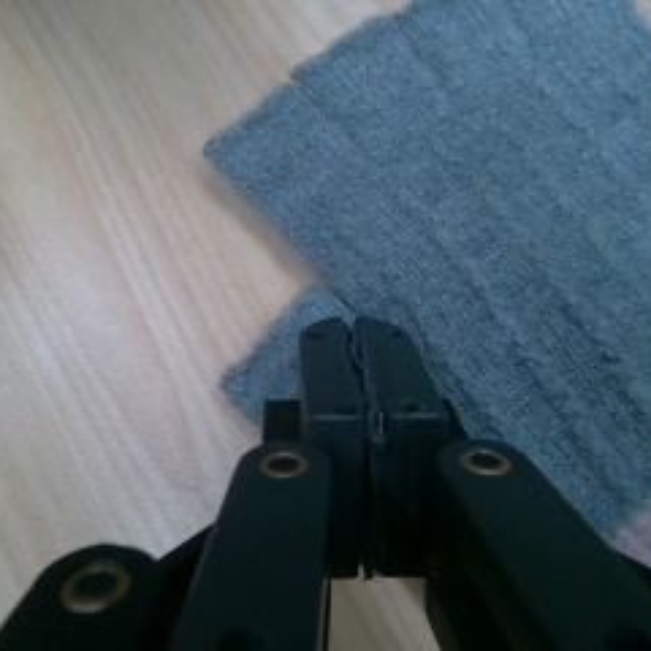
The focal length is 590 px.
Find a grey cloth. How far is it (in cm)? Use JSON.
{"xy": [495, 164], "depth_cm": 12.4}
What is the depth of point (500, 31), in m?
0.129
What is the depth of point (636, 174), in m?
0.121
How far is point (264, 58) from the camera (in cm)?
13.2
